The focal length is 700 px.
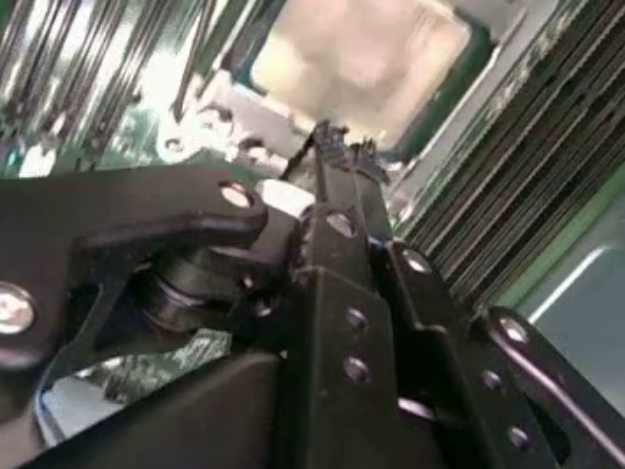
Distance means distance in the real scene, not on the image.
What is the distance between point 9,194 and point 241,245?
39 mm

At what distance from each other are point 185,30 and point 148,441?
12.4 centimetres

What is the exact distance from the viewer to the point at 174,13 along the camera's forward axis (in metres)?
0.166

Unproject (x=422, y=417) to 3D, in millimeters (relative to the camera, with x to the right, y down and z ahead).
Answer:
(14, 24, 93)

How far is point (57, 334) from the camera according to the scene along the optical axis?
0.231 feet

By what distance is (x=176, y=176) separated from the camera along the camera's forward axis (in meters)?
0.111

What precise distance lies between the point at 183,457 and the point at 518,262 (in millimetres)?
163

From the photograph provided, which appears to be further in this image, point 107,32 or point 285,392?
point 107,32

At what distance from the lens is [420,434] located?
0.089 m

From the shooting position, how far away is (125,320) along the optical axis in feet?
0.343

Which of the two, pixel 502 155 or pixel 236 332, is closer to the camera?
pixel 236 332

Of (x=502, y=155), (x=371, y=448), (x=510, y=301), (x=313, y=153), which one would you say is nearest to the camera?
(x=371, y=448)

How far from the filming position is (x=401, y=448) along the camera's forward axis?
0.075m

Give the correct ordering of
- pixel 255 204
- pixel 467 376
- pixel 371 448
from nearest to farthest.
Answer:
pixel 371 448 → pixel 467 376 → pixel 255 204

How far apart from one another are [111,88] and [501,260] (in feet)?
0.403

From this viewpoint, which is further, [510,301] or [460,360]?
[510,301]

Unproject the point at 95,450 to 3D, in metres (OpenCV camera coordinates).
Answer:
(-0.020, 0.020, 0.063)

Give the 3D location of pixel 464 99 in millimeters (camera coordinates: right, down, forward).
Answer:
(39, -35, 181)

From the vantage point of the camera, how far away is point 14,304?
0.228ft

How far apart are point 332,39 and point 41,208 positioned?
99 mm

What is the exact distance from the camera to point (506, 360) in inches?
4.09

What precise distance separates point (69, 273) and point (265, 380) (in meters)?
0.026

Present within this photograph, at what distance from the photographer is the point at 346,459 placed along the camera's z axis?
0.069 m
